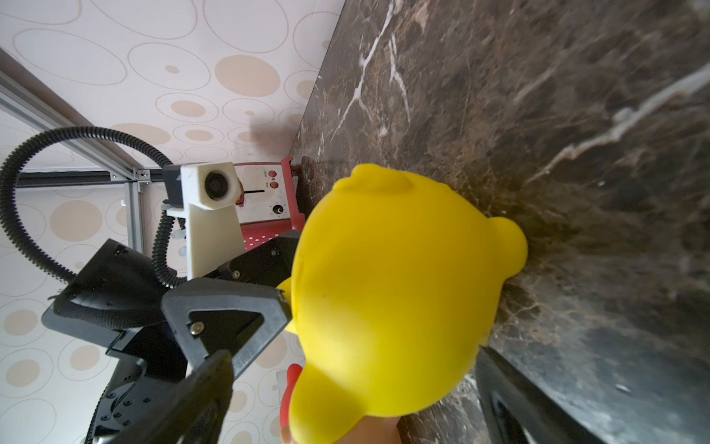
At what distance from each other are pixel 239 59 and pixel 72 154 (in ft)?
1.721

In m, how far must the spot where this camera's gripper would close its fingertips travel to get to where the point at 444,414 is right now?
0.138

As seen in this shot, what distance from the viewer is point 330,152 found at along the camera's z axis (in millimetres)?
360

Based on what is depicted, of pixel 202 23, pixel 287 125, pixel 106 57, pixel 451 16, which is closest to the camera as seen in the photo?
pixel 451 16

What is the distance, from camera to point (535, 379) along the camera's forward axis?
119mm

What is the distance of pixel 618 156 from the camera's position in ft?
0.280

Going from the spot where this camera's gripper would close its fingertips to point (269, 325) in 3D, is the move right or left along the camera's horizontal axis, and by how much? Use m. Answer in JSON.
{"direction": "left", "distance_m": 0.046}

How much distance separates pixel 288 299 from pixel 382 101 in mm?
173

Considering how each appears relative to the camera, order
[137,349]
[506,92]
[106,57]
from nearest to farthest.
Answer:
[506,92], [137,349], [106,57]

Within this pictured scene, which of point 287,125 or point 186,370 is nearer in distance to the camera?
point 186,370

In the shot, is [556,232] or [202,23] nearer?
[556,232]

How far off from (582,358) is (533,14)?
13.5 centimetres

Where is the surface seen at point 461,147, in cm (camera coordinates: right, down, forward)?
(6.3, -4.0, 14.6)

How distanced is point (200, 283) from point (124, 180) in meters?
0.784

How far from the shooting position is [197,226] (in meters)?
0.186

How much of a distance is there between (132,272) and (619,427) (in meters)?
0.306

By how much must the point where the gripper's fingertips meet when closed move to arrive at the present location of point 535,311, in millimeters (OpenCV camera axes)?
(84, -11, 21)

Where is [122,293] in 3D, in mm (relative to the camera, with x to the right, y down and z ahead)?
(-183, 54, 196)

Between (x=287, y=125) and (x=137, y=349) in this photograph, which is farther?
(x=287, y=125)

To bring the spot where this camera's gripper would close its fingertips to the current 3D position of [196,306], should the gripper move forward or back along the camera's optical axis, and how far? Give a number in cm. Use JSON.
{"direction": "forward", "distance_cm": 4.7}

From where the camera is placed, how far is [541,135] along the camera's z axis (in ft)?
0.350

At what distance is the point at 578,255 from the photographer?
0.323ft

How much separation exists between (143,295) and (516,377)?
258 mm

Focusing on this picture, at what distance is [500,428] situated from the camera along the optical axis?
0.266 feet

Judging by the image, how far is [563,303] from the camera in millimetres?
105

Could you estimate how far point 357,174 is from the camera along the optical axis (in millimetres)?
107

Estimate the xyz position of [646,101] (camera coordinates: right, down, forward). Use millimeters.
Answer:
(93, -35, 78)
